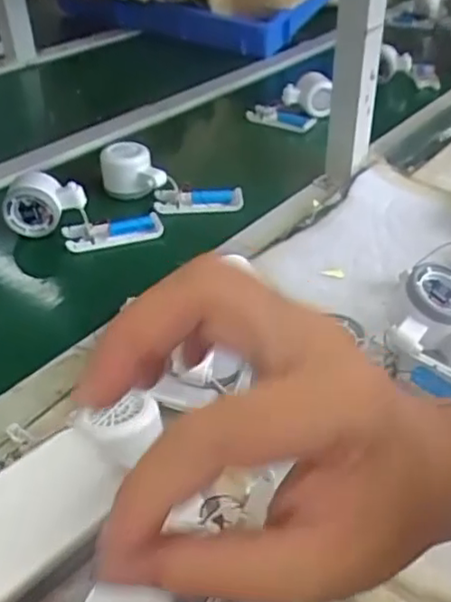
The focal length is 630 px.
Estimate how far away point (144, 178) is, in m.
0.743
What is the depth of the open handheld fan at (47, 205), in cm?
69.7
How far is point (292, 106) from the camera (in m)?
0.962
